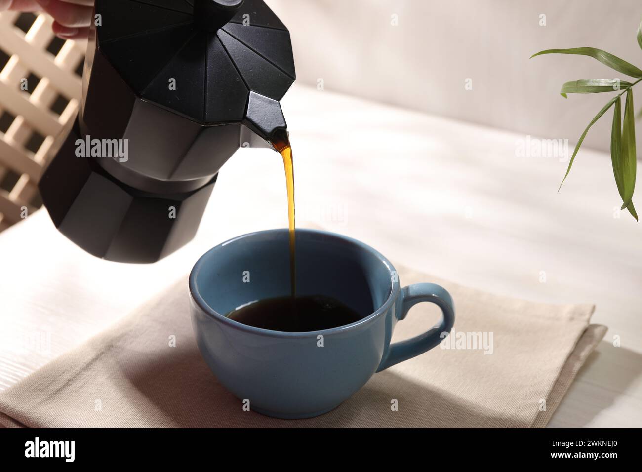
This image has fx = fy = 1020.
The estimate for the length of the pouring coffee stream is 8.3 centimetres.
Comparing the blue ceramic cup at x=310, y=352 and the coffee inside cup at x=296, y=314, the one that measures more along its longest axis is the blue ceramic cup.
The object referred to as the cup handle is roughly 4.8 centimetres long.
